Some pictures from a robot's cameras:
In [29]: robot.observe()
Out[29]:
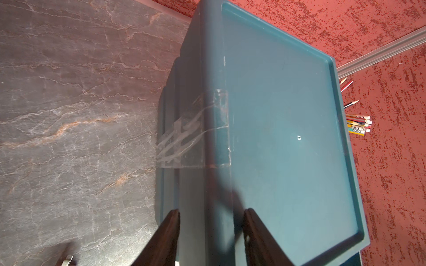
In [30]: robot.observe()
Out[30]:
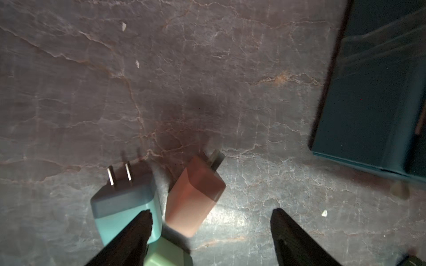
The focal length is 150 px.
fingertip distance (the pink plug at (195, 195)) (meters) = 0.018
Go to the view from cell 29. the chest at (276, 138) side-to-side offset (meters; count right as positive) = +0.054
